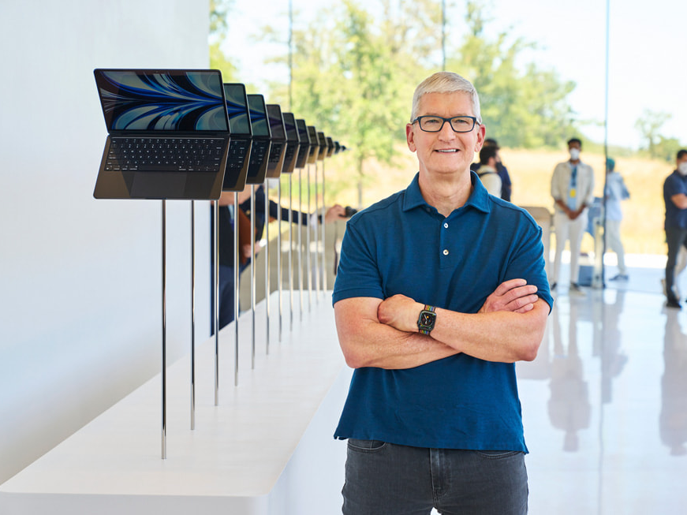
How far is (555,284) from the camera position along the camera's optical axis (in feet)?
29.1

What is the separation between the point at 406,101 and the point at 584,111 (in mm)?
2396

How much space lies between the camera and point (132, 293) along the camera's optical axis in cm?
327

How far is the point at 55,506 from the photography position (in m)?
1.56

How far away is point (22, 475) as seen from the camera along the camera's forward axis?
166 centimetres

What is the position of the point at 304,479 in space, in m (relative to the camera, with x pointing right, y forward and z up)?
(-0.11, 1.96, -0.62)

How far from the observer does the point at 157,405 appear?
2.27m

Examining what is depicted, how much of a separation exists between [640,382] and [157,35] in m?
3.71

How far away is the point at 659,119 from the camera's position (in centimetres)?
905

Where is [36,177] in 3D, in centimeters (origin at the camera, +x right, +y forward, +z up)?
(-102, 235, 27)

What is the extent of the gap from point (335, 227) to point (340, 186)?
81.2 inches

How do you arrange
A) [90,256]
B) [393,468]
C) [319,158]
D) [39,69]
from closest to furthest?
[393,468] < [39,69] < [90,256] < [319,158]

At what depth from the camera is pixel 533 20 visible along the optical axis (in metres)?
9.45

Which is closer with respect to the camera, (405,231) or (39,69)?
(405,231)

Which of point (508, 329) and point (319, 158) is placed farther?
point (319, 158)

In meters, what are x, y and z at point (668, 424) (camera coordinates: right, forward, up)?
(1.77, 3.82, -0.91)

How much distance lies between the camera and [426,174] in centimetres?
152

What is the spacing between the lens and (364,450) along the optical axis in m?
1.48

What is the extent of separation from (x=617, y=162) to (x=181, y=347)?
23.1 ft

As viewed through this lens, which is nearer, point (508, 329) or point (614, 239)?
point (508, 329)

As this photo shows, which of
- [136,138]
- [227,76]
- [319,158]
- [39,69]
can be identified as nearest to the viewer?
[136,138]

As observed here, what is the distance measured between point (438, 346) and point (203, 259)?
3.42 metres

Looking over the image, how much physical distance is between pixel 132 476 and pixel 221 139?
842 mm
